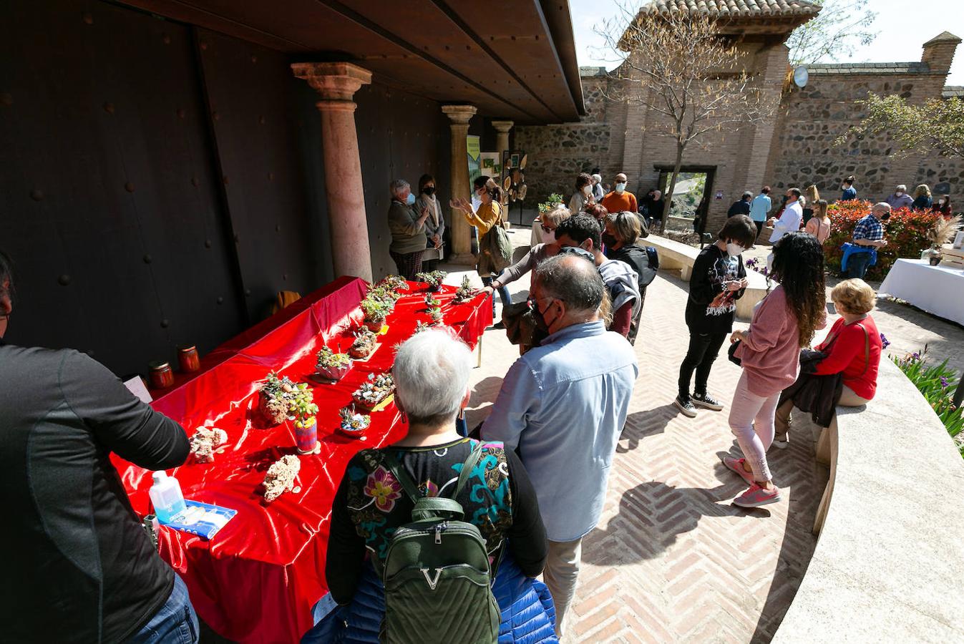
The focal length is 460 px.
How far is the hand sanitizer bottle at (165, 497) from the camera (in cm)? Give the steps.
Endpoints: (157, 471), (173, 518)
Real size ≈ 21.9 cm
Apparent size = √((173 - 157)² + (518 - 471)²) = 50 px
Distance from the camera = focal length × real size / apparent size = 460 × 21.9 / 50 = 201.5 cm
